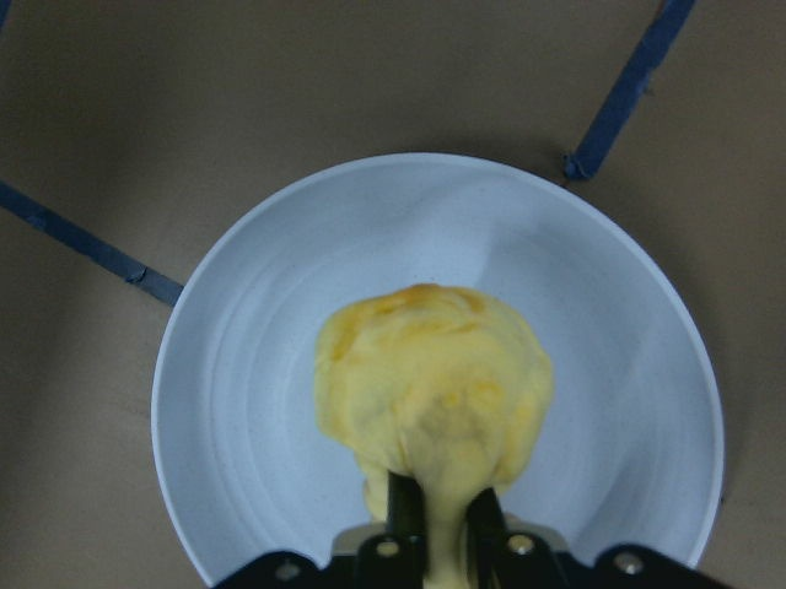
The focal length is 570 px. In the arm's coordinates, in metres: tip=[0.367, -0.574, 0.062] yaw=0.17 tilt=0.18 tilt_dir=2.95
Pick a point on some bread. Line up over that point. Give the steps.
Bread: pixel (431, 393)
Spot straight below the gripper: (437, 499)
Gap right in the image ~ 0.001 m
Gap up in the image ~ 0.033 m
Image right, in the arm's axes = (cos(yaw), sin(yaw)) = (cos(0.17), sin(0.17)) = (0.986, 0.169)
Image up, in the arm's axes = (-sin(yaw), cos(yaw)) = (-0.169, 0.986)
Move = gap right * image right + gap up * image up = 0.001 * (0.986, 0.169) + 0.033 * (-0.169, 0.986) = (-0.005, 0.033) m
New position = tip + move = (0.367, -0.574) + (-0.005, 0.033) = (0.362, -0.541) m
Distance to move = sqrt((-0.005)**2 + 0.033**2) = 0.033 m
Lined up to begin with (within 0.02 m)? 0.033 >= 0.02, so no
